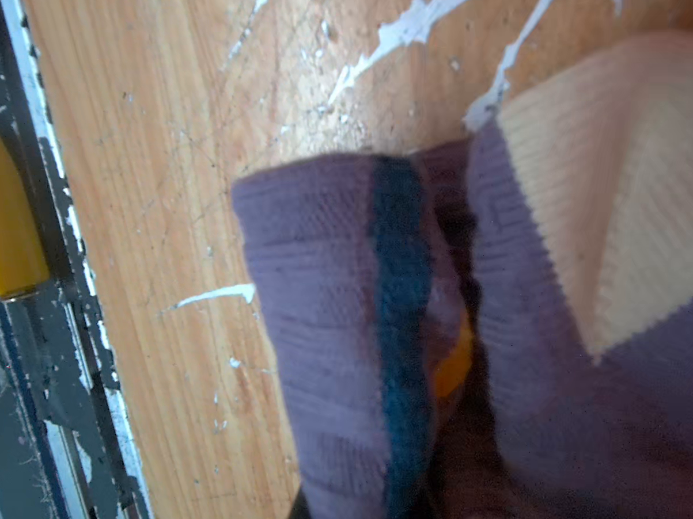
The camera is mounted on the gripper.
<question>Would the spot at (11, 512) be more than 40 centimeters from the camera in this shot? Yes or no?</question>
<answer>no</answer>
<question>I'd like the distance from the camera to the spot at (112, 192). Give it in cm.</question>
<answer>That's 13.0 centimeters.</answer>
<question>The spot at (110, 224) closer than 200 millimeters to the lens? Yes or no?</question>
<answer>yes</answer>
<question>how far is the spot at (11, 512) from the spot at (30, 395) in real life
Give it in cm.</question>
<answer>Approximately 7.7 centimeters.</answer>
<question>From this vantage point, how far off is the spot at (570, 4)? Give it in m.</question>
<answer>The camera is 0.070 meters from the spot at (570, 4).</answer>
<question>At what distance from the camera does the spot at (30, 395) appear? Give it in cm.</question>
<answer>Its depth is about 18.5 centimeters.</answer>
